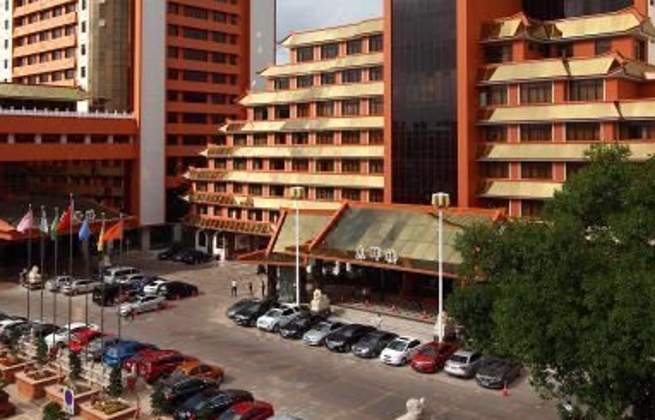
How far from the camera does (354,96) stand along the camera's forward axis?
215 feet

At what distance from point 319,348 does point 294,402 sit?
10.0 meters

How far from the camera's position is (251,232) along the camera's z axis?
73.5 metres

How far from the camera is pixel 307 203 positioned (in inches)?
2722

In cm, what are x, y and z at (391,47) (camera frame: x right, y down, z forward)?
(562, -1435, 5997)

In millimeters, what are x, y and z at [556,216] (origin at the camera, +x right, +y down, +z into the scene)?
(9091, 194, 28121)

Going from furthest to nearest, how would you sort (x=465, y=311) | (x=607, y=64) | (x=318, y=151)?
(x=318, y=151) > (x=607, y=64) > (x=465, y=311)

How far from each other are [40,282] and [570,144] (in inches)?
1858

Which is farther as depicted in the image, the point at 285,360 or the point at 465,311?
the point at 285,360

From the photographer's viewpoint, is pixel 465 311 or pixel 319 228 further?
pixel 319 228

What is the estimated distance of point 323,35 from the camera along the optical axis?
6895 cm

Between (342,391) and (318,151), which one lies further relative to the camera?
(318,151)

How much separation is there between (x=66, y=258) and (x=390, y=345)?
44813 millimetres

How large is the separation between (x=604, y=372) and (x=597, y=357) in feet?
1.74

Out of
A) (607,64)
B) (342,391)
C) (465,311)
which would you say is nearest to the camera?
(465,311)

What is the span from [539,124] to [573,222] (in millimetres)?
28796

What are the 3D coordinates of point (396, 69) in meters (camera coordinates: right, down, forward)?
(6.04, -12.35, 59.95)

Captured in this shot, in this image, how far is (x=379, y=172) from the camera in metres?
64.0

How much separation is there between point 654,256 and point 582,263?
2.36 metres

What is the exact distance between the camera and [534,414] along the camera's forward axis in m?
36.3

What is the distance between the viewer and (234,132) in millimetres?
77762

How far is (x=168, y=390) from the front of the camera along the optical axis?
122 ft

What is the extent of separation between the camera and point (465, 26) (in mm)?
55307
